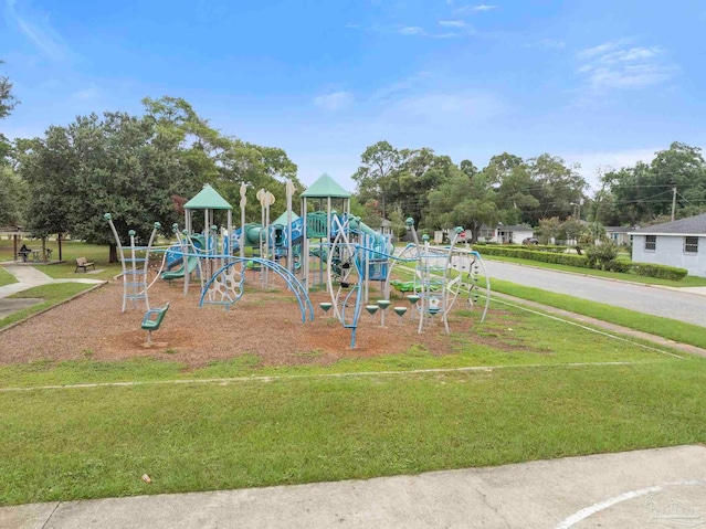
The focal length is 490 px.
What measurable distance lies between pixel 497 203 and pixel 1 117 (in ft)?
234

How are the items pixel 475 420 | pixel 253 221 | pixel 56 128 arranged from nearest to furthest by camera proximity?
1. pixel 475 420
2. pixel 56 128
3. pixel 253 221

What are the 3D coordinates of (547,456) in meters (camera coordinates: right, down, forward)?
(1.86, 1.84, 4.68)

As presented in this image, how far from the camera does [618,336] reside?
34.6 feet

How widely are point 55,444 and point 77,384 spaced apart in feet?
6.50

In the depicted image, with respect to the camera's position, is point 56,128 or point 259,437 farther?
point 56,128

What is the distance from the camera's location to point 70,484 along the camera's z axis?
13.2 feet

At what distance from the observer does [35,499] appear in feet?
12.5

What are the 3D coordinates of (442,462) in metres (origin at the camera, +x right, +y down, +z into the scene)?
(0.82, 1.82, 4.50)

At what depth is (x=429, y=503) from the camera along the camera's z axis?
3898 millimetres

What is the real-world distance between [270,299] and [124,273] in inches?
161

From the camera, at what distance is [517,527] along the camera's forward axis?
3.62 metres

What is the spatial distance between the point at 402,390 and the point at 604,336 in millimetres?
6477

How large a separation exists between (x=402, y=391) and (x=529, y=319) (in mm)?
7388

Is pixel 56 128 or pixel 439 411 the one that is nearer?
pixel 439 411

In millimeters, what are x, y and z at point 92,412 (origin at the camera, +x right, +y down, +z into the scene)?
(-2868, 1629, 5382)

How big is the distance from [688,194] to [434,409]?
6674 cm

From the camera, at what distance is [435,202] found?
63.1m

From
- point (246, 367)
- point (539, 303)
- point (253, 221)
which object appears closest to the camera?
point (246, 367)

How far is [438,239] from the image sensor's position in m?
15.9

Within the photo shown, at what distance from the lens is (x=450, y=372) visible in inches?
280

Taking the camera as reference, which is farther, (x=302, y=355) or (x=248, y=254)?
(x=248, y=254)

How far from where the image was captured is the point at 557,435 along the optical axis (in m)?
5.07
